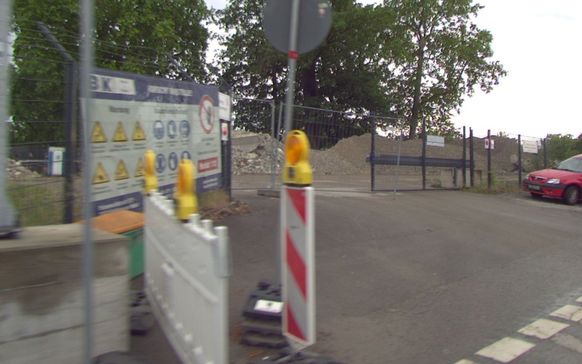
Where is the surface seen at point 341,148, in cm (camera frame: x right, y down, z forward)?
(353, -224, 3278)

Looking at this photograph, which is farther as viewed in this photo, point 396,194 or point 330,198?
point 396,194

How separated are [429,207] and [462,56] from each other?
37.2 metres

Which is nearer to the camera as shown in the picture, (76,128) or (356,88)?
(76,128)

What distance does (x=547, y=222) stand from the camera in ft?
34.5

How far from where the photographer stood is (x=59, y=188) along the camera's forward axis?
5.38m

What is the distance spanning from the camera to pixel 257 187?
11970mm

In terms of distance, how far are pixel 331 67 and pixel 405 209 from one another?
3142 centimetres

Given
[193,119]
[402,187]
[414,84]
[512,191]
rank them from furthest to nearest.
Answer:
[414,84]
[512,191]
[402,187]
[193,119]

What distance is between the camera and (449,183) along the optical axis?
52.8 ft

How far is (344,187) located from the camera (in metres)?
13.2

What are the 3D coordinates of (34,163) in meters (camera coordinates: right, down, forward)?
(-2.49, -0.18, 4.58)

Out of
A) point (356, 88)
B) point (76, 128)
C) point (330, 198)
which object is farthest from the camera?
point (356, 88)

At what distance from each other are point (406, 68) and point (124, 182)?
4206 cm

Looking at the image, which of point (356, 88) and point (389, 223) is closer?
point (389, 223)

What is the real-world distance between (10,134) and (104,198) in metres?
1.18

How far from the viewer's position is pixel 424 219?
9.55 meters

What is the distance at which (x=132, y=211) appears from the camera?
19.8 feet

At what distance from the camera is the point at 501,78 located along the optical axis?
44482 mm

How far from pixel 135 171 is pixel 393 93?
148 feet

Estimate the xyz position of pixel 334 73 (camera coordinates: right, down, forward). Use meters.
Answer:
(3.66, -8.73, 39.14)

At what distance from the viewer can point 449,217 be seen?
10105 millimetres

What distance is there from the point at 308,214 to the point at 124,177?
379 centimetres
